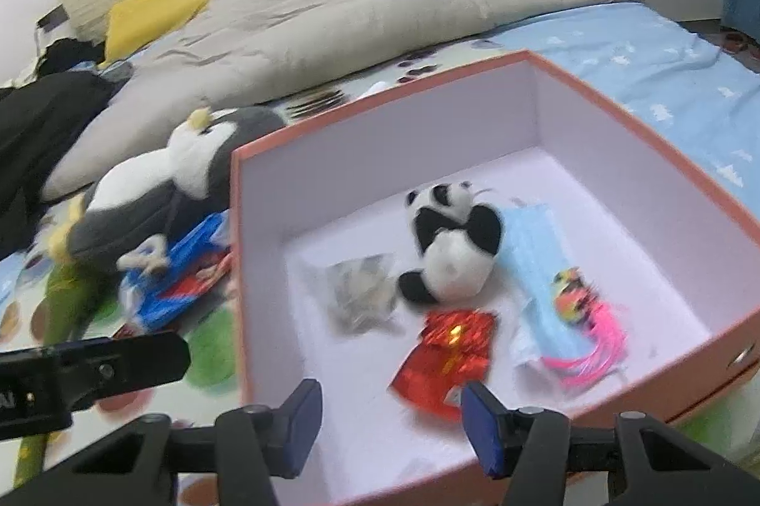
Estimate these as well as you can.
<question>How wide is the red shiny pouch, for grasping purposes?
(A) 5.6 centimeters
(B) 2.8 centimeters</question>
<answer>(A)</answer>
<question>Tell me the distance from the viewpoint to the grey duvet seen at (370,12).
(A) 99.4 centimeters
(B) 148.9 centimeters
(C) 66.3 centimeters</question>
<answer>(C)</answer>
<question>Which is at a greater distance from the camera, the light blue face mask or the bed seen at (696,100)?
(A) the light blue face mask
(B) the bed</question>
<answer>(B)</answer>
